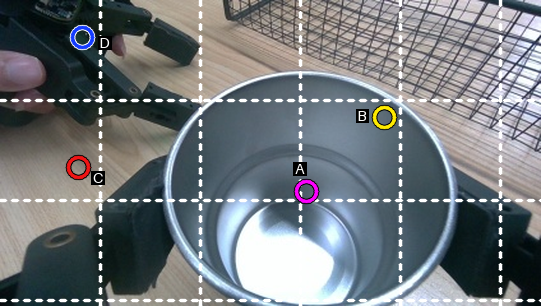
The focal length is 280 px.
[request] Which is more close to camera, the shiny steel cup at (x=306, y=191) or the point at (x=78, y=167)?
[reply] The shiny steel cup at (x=306, y=191).
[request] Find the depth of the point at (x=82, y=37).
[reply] About 160 mm.
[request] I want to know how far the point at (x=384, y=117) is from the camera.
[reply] About 91 mm.
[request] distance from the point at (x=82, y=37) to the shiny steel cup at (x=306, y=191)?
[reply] About 155 mm.
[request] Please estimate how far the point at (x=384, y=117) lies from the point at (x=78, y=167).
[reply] About 194 mm.
